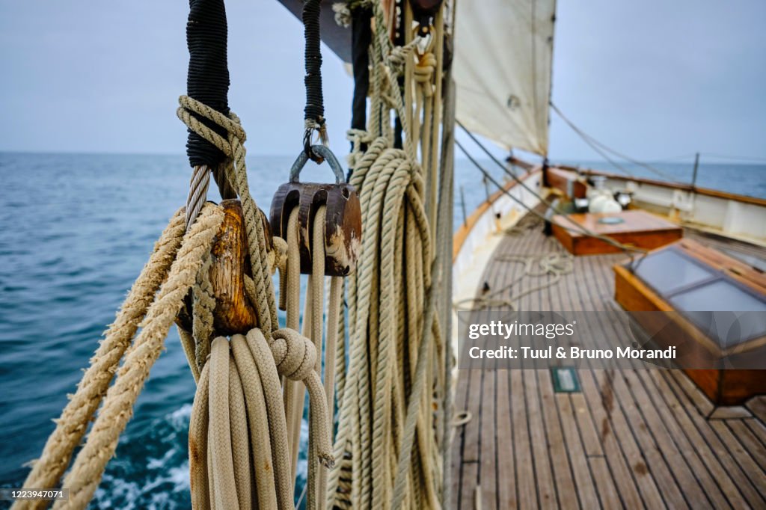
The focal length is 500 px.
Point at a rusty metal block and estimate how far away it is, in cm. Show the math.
Position in the image: (333, 220)
Edge pixels: (298, 156), (345, 274)
Size in pixels = sqrt((345 - 298)^2 + (274 - 156)^2) = 127 px
True size ≈ 21.0 cm
Depth = focal length * true size / size in pixels = 500 * 21.0 / 127 = 82.7 cm
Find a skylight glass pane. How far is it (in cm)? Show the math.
Position in the image: (669, 272)
Edge pixels: (633, 267), (713, 275)
Size in pixels = sqrt((713 - 633)^2 + (275 - 267)^2) = 80 px
True size ≈ 44.3 cm
Depth = focal length * true size / size in pixels = 500 * 44.3 / 80 = 276.9 cm
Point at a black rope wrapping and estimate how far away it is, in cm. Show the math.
Position in the image: (360, 66)
Edge pixels: (361, 7), (361, 149)
Size in pixels = 149 - 7 = 142 px
True size ≈ 32.8 cm
Depth = focal length * true size / size in pixels = 500 * 32.8 / 142 = 115.5 cm
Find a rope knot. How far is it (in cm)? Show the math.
Position in the image: (214, 117)
Edge pixels: (179, 102), (242, 143)
Size in pixels = sqrt((242 - 179)^2 + (143 - 102)^2) = 75 px
True size ≈ 9.1 cm
Depth = focal length * true size / size in pixels = 500 * 9.1 / 75 = 60.7 cm
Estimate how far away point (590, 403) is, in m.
2.222
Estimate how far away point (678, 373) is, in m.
2.346
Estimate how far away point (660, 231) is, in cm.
407.3
